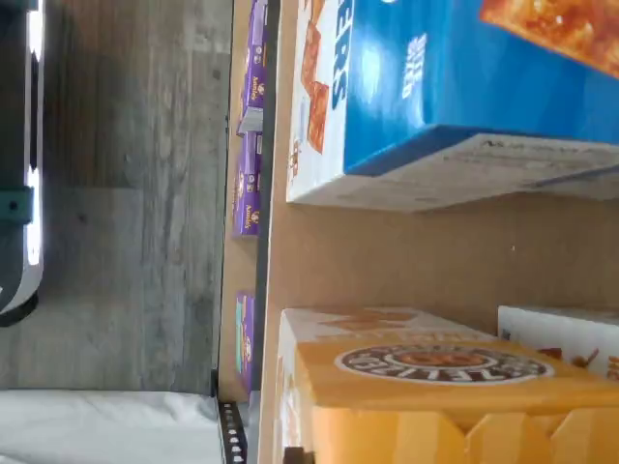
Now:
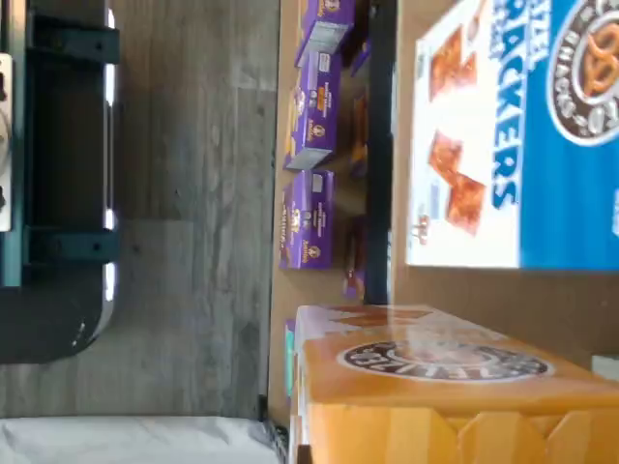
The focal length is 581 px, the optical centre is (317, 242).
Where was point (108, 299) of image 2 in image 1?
[32, 263]
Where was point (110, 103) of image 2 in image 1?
[38, 57]
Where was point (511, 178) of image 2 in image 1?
[343, 68]
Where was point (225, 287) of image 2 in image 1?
[177, 259]
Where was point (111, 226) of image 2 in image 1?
[34, 185]
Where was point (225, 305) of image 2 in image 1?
[177, 278]
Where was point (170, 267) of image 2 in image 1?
[118, 236]
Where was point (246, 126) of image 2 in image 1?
[200, 90]
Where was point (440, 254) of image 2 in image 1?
[303, 181]
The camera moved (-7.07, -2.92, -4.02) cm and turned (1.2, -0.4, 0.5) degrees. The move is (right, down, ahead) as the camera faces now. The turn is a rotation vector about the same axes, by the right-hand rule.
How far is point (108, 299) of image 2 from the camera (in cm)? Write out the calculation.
Match in image 1: (32, 263)
Lens distortion: small
With the camera's turn undone = (32, 263) rotated by (-1.2, 0.4, -0.5) degrees = (37, 278)
Shift in x = 37 − 108 = -71 px
Pixels from centre = 37 − 317 = -280 px
Depth = (focal length × move right − pixels from centre × move ahead) ÷ shift = (581 × (-7.07) − (-280) × (-4.02)) ÷ (-71) = (-4107.67 − 1125.6) ÷ (-71) = -5233.27 ÷ (-71) = 73.7 cm
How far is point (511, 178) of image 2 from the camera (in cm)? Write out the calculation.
Match in image 1: (343, 68)
Lens distortion: small
With the camera's turn undone = (343, 68) rotated by (-1.2, 0.4, -0.5) degrees = (345, 81)
Shift in x = 345 − 511 = -166 px
Pixels from centre = 345 − 317 = 28 px
Depth = (focal length × move right − pixels from centre × move ahead) ÷ shift = (581 × (-7.07) − 28 × (-4.02)) ÷ (-166) = (-4107.67 − (-112.56)) ÷ (-166) = -3995.11 ÷ (-166) = 24.1 cm
